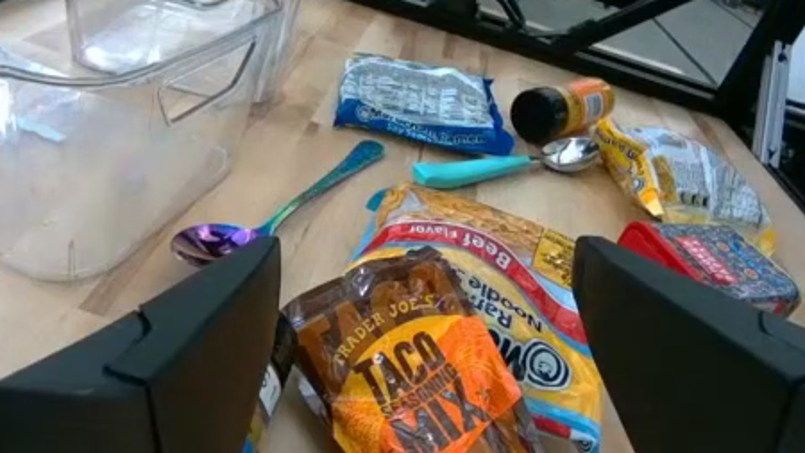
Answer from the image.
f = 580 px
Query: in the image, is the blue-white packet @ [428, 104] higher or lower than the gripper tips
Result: Higher
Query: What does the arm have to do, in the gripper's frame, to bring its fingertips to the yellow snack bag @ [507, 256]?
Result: Right: 5.1 centimetres / down: 8.5 centimetres / forward: 15.0 centimetres
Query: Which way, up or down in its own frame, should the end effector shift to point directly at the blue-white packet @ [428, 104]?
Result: Down
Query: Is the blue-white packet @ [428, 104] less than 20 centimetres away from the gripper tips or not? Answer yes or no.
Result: No
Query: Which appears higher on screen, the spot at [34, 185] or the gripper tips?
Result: The spot at [34, 185]
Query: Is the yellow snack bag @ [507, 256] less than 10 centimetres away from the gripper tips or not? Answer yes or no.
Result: No
